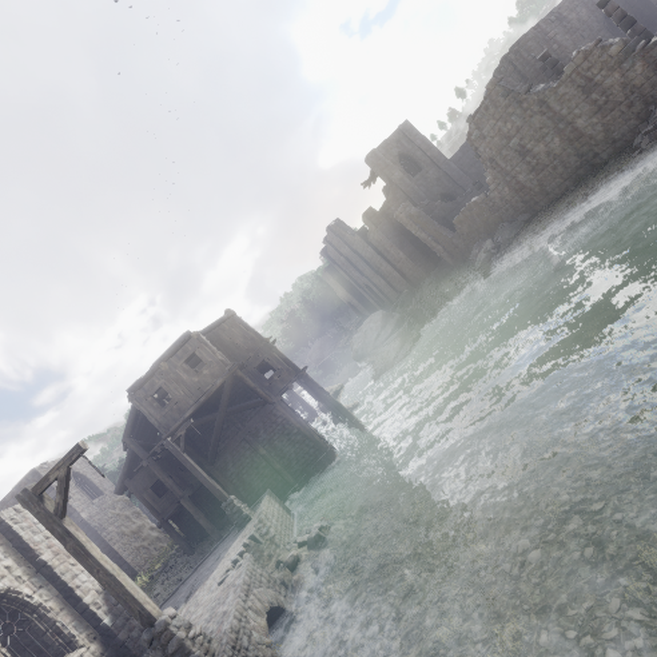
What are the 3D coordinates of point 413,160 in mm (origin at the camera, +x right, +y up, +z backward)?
(8732, 17287, -44759)

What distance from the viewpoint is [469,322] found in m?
23.8

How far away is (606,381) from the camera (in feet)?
29.7

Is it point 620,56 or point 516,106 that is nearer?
point 620,56

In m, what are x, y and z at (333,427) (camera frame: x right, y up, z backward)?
(0.32, -7.41, -31.51)

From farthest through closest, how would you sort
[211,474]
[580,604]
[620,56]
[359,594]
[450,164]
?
[450,164]
[211,474]
[620,56]
[359,594]
[580,604]

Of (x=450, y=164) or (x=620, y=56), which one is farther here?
(x=450, y=164)

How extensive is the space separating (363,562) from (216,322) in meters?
17.3

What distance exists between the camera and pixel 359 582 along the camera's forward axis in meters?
9.83

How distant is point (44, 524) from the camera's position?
7978 millimetres

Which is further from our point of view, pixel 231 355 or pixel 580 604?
pixel 231 355

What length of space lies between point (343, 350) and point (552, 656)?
70.0 meters

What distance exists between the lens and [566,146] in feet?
74.3

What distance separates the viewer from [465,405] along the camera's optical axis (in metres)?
14.5

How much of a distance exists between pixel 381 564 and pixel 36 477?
29460 millimetres

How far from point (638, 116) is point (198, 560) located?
3100 centimetres

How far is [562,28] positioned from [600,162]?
16.8m

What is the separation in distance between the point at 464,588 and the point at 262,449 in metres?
17.6

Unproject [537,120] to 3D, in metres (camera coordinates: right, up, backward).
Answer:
(10.92, 10.84, -22.78)

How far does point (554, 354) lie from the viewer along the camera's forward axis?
12118 millimetres

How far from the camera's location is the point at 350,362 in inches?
2312

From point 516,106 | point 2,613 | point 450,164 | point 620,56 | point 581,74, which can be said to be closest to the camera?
point 2,613

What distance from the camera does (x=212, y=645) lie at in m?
8.13
